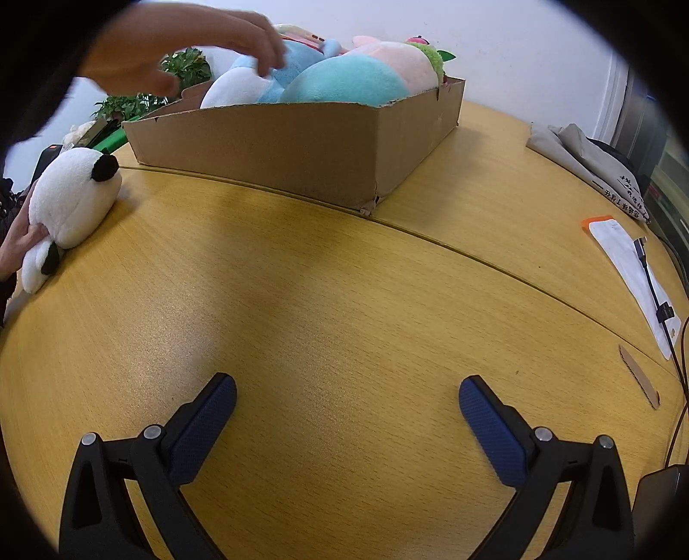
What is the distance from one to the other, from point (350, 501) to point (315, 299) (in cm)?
10.8

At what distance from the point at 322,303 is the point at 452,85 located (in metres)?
0.30

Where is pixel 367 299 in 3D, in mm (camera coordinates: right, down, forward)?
(12, 1, 151)

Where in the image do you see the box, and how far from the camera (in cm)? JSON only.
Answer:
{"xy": [302, 147], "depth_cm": 16.3}

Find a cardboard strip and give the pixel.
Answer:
[640,381]

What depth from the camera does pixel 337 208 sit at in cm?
20.0

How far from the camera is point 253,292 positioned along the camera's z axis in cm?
15.4

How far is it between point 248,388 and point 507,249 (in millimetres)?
200

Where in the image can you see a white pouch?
[633, 276]

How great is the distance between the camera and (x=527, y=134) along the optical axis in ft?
1.35

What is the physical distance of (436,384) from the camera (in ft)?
0.40

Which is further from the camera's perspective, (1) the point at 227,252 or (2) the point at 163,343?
(1) the point at 227,252

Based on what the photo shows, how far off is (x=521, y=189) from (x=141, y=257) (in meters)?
0.39

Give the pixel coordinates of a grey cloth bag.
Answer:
(586, 160)

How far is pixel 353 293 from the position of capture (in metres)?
0.15

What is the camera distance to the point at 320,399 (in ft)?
0.39

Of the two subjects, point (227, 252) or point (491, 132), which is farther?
point (491, 132)

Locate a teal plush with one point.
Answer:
[349,82]

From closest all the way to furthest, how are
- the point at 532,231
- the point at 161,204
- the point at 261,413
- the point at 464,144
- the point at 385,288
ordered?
the point at 261,413, the point at 385,288, the point at 532,231, the point at 161,204, the point at 464,144

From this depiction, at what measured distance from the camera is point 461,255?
0.17 meters

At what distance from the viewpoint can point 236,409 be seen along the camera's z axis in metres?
0.11

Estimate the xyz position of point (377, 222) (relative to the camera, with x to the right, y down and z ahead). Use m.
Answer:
(0.023, -0.055, 0.190)
